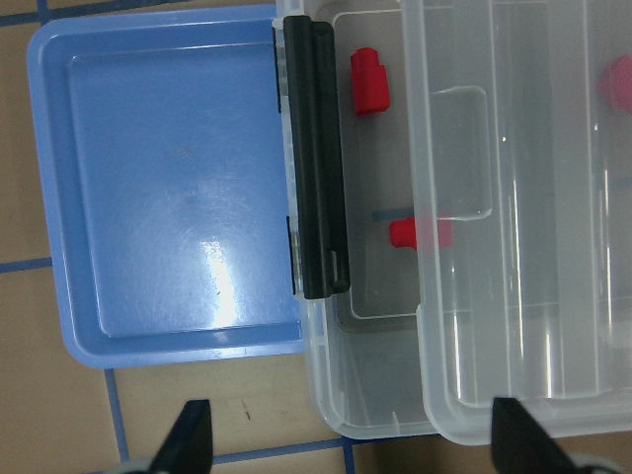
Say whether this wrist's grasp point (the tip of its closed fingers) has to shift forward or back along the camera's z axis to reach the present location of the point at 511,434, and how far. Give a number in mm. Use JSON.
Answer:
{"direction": "back", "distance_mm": 30}

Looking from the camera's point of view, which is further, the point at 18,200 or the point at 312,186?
the point at 18,200

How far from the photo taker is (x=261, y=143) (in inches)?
17.95

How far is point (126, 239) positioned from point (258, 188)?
142 mm

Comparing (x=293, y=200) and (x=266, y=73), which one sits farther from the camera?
(x=266, y=73)

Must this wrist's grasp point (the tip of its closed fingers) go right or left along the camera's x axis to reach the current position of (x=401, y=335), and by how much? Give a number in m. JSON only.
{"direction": "right", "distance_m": 0.073}

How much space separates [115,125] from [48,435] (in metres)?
0.331

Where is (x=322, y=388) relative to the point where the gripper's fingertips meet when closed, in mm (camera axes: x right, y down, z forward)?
(-10, 43, 145)

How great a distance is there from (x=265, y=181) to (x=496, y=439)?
35.7cm

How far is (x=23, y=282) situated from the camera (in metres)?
0.462

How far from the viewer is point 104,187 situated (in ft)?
1.491

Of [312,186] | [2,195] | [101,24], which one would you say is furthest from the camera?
[2,195]

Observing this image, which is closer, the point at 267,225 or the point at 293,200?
the point at 293,200

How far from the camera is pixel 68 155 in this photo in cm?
44.4

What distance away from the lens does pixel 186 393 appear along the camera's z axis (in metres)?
0.478

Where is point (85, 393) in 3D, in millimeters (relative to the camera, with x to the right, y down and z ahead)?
(-245, 164, 475)

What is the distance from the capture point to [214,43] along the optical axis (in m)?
0.443

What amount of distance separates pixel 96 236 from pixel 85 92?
0.142 metres

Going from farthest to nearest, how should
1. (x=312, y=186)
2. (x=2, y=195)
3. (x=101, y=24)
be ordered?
(x=2, y=195) → (x=101, y=24) → (x=312, y=186)

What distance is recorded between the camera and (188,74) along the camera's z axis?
0.447 meters

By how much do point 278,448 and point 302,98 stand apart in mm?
375

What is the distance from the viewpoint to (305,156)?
0.291 meters

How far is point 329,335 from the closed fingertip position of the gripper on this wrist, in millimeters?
145

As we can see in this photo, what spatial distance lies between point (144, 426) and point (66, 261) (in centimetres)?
19.0

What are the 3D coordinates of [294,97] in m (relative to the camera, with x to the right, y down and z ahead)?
(-0.016, -0.088, 0.289)

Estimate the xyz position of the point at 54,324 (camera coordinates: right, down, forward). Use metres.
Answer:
(-0.272, 0.090, 0.466)

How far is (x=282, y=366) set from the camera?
1.569 feet
